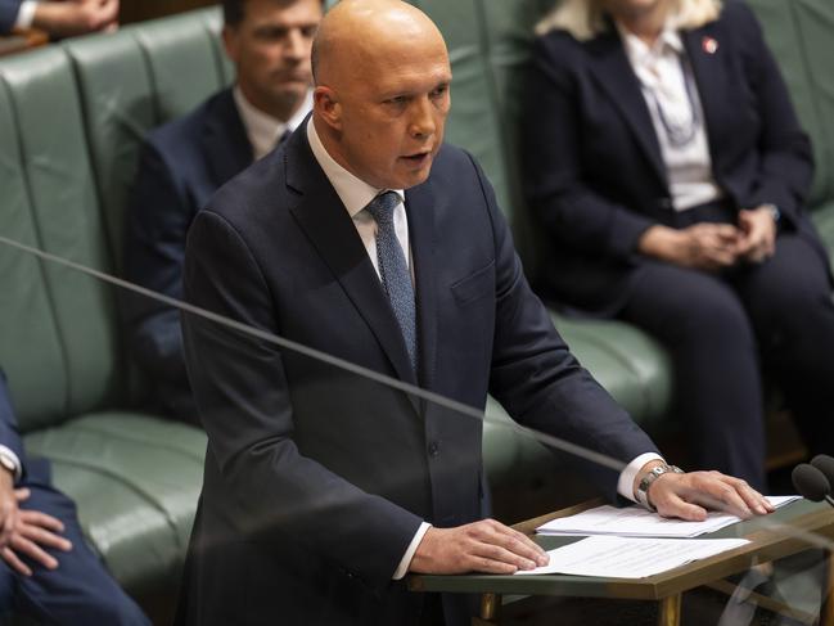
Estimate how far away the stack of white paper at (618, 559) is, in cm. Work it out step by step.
Edge pixels: (517, 573), (748, 540)
Physical size ≈ 26.2 cm
Size in the image = √((748 - 517)² + (573 - 540)²) = 233 px
Focal length ≈ 6570 px
Depth = focal length · physical size / size in the image = 6570 · 26.2 / 233 = 738.8 cm
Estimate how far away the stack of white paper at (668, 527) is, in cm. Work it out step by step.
Edge pixels: (548, 521), (780, 508)
Physical size ≈ 26.6 cm
Size in the image = √((780 - 548)² + (521 - 508)²) = 232 px
Depth = focal length · physical size / size in the image = 6570 · 26.6 / 232 = 753.3 cm
